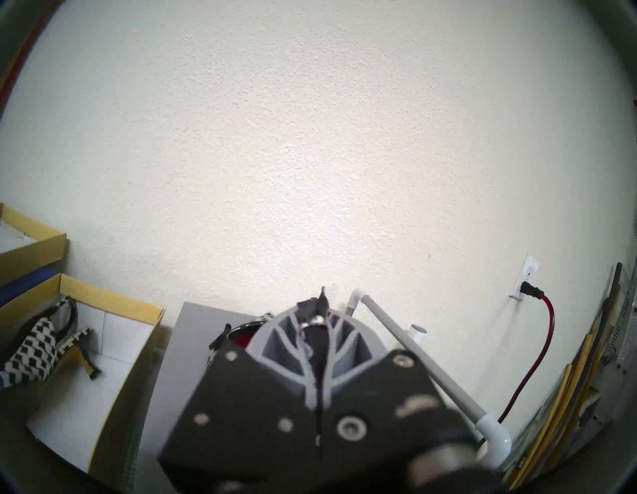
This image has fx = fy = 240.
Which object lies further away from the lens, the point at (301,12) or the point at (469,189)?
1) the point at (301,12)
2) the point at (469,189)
2) the point at (469,189)
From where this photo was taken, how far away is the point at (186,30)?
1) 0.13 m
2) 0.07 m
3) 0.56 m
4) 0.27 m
4) 0.27 m
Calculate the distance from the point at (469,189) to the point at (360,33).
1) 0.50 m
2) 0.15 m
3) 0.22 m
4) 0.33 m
4) 0.33 m
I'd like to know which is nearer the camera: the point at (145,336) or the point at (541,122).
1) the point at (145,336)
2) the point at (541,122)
1) the point at (145,336)
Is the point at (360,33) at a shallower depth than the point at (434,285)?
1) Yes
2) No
1) Yes
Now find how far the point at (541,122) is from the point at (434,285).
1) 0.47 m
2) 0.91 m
1) 0.47 m
